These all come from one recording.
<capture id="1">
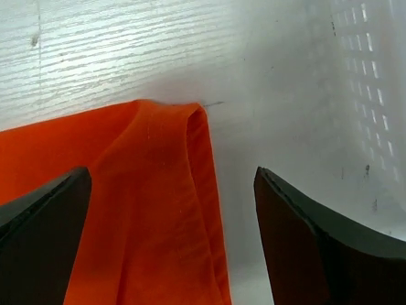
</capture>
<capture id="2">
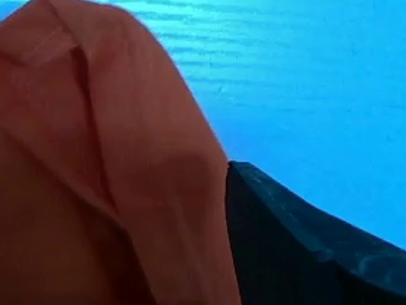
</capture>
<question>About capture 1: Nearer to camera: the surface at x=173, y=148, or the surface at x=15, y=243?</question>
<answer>the surface at x=15, y=243</answer>
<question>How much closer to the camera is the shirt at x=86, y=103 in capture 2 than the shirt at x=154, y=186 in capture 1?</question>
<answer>3cm</answer>
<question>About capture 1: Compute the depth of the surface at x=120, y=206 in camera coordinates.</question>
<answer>19cm</answer>
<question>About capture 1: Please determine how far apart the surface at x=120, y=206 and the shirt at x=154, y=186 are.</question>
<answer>2cm</answer>
